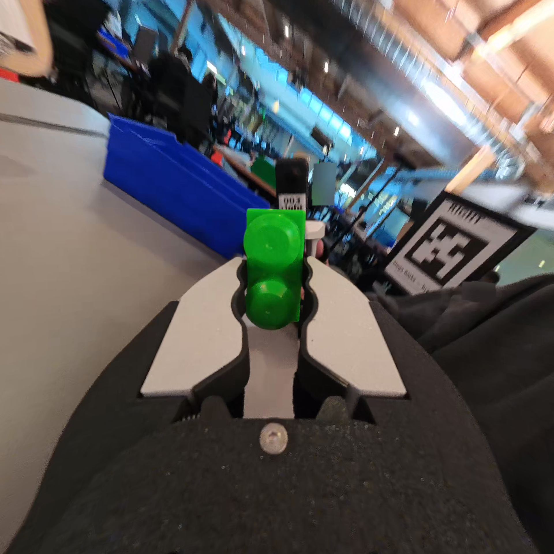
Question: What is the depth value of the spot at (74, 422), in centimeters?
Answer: 5.5 centimeters

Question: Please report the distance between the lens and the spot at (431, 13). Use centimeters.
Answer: 279.2 centimeters

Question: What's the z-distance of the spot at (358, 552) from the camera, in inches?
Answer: 1.4 inches

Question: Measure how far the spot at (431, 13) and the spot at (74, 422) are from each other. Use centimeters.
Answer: 462.4 centimeters

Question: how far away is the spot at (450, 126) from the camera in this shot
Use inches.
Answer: 136.3 inches

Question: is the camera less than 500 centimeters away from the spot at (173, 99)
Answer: Yep

